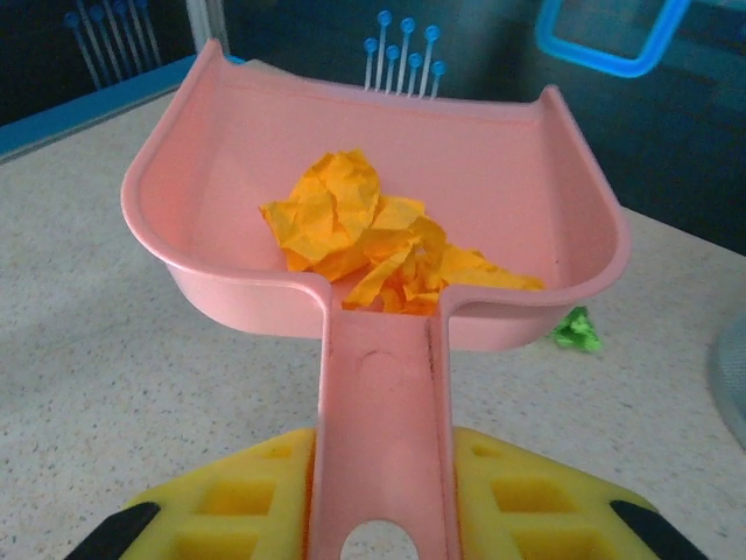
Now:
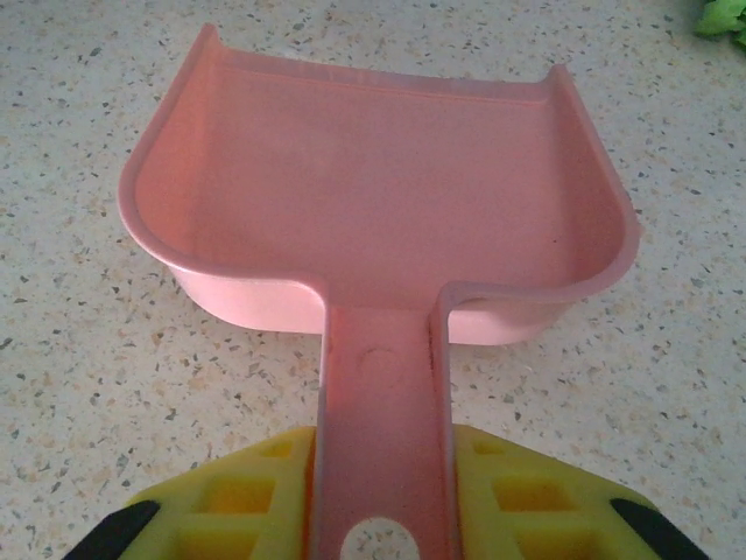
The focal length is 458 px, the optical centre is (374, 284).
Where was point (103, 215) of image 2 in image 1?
[249, 397]
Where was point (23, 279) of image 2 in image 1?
[213, 423]
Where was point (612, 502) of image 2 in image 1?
on the gripper
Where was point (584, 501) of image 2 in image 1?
on the gripper
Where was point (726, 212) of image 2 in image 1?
[537, 425]
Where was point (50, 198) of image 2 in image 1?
[227, 386]
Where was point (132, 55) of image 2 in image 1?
hidden
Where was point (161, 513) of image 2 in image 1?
on the gripper
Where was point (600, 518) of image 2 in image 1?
on the gripper
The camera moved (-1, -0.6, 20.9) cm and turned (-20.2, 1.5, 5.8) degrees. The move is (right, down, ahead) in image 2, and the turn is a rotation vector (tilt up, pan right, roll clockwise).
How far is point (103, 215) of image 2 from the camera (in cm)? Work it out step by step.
Match in image 1: (249, 397)
Lens distortion: small
With the camera's turn undone = (249, 397) rotated by (20.2, -1.5, -5.8) degrees = (243, 246)
Shift in x = 243 - 103 = 140 px
Pixels from centre = 243 - 374 = -131 px
Depth = (focal length * move right - pixels from centre * move ahead) / shift = (458 * (-1) - (-131) * 20.9) / 140 = (-458 - (-2737.9)) / 140 = 2279.9 / 140 = 16.3 cm
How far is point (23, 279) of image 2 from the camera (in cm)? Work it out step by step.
Match in image 1: (213, 423)
Lens distortion: small
With the camera's turn undone = (213, 423) rotated by (20.2, -1.5, -5.8) degrees = (214, 274)
Shift in x = 214 - 23 = 191 px
Pixels from centre = 214 - 374 = -160 px
Depth = (focal length * move right - pixels from centre * move ahead) / shift = (458 * (-1) - (-160) * 20.9) / 191 = (-458 - (-3344)) / 191 = 2886 / 191 = 15.1 cm
